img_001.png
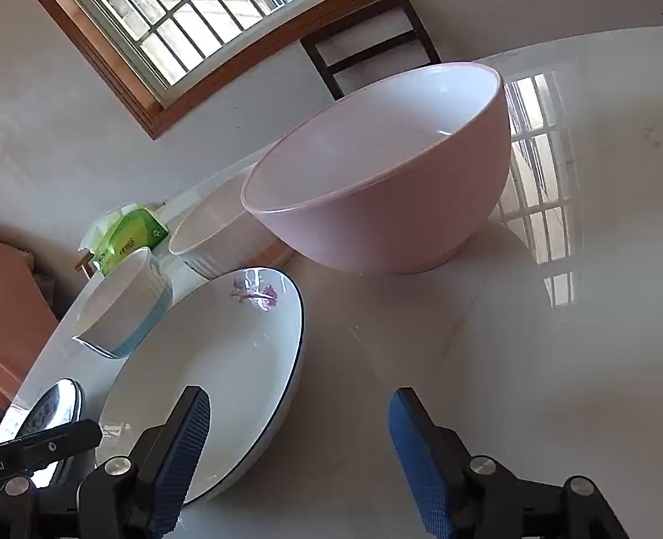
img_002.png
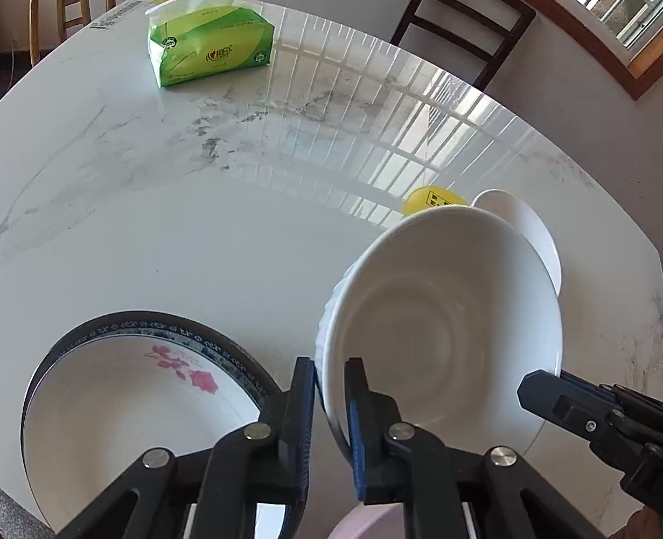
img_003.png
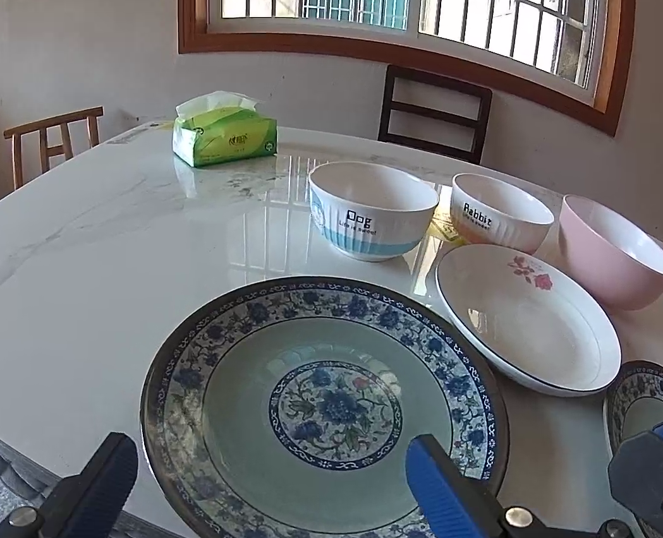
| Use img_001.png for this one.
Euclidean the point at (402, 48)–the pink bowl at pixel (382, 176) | 39.0 in |
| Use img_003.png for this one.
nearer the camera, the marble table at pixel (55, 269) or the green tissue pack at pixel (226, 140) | the marble table |
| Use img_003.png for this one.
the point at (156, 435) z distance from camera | 5.9 in |
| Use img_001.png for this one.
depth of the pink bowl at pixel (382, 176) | 4.5 in |
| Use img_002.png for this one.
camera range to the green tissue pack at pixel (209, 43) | 10.1 in |
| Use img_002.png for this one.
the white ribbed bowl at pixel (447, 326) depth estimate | 5.9 in |
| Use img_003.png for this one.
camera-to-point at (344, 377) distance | 8.4 in |
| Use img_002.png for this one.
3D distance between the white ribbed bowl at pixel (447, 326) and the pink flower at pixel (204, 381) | 5.3 in |
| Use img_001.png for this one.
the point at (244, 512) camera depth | 5.3 in |
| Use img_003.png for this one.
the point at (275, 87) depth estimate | 44.8 in |
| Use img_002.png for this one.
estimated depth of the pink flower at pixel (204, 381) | 6.7 in |
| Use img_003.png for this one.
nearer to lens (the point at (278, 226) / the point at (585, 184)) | the point at (278, 226) |
